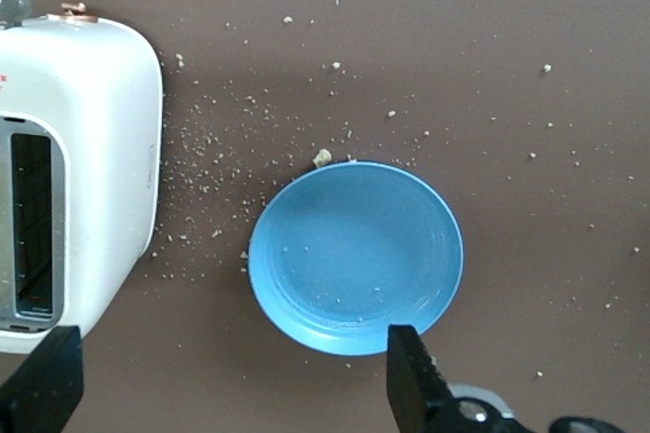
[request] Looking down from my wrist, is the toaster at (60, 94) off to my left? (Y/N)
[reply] Y
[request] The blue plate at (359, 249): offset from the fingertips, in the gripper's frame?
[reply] right by 0.095 m, down by 0.069 m, forward by 0.322 m
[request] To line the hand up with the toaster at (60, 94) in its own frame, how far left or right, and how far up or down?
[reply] left by 0.112 m, up by 0.077 m
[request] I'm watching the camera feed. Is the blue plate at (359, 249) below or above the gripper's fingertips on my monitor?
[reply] above
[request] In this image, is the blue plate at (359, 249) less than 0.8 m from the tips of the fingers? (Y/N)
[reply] Y
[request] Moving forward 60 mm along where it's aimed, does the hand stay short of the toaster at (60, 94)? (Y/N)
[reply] Y
